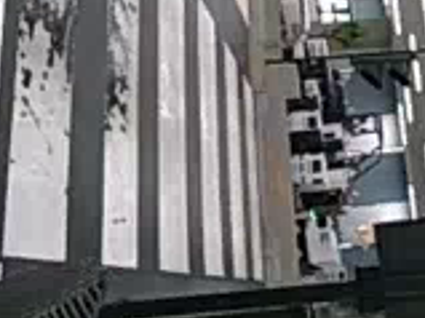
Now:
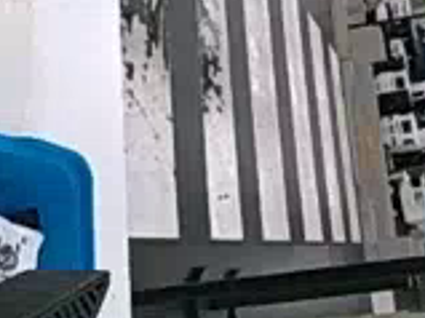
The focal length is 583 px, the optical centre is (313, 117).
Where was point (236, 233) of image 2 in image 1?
[130, 261]
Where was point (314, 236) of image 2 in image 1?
[214, 270]
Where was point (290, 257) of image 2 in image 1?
[188, 291]
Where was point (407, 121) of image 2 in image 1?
[317, 161]
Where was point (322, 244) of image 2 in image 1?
[223, 280]
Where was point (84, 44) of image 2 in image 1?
out of view
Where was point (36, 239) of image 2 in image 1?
out of view
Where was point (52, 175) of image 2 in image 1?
out of view
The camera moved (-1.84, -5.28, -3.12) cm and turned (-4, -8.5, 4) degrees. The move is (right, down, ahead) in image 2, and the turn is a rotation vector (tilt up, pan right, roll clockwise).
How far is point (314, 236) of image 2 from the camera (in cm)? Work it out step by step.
Same point in image 1: (214, 270)
Lens distortion: small
Corrected for the turn = (214, 270) rotated by (4, 8.5, -4) degrees = (311, 229)
Shift in y = 229 − 236 = -7 px, too small to triangulate
Depth by eye ≈ 457.1 cm
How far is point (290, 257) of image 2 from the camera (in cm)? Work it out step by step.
Same point in image 1: (188, 291)
Lens distortion: small
Corrected for the turn = (188, 291) rotated by (4, 8.5, -4) degrees = (288, 250)
Shift in y = 250 − 257 = -7 px, too small to triangulate
Depth by eye ≈ 387.5 cm
